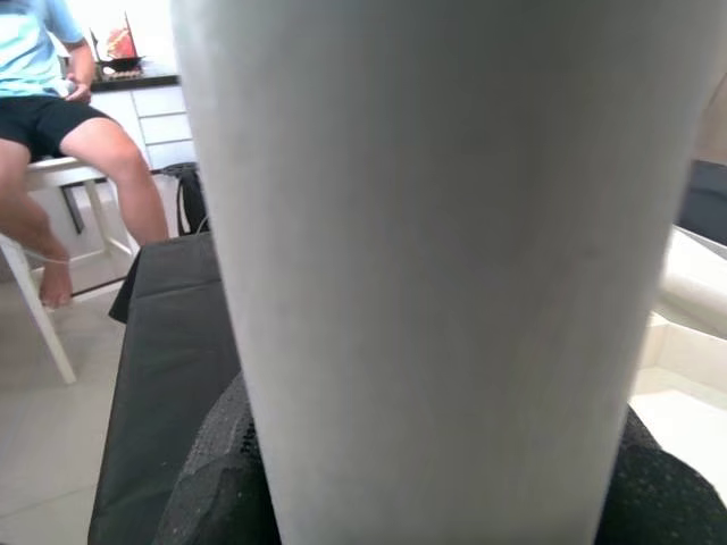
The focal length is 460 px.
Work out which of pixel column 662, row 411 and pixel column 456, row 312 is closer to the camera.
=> Pixel column 456, row 312
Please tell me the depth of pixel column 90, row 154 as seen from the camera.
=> 112.8 cm
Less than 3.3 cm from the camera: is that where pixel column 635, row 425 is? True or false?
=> False
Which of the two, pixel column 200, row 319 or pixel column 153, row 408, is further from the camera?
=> Pixel column 200, row 319
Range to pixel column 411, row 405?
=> 5.1 cm
